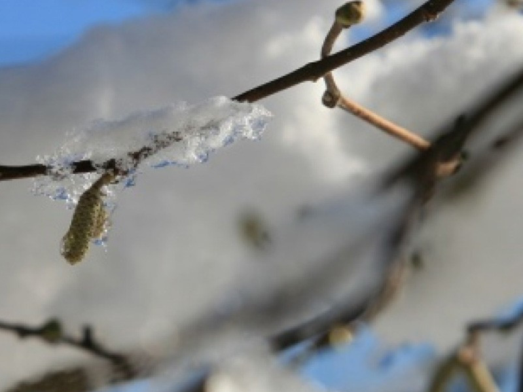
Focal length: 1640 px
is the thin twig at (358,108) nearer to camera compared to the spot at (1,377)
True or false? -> True
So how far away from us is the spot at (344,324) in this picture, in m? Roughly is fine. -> Looks like 0.42m.
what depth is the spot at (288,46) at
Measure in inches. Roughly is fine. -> Close to 15in.
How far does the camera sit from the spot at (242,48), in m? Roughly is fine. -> 0.39m.
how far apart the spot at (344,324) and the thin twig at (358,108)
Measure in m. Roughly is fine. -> It comes to 0.13m.
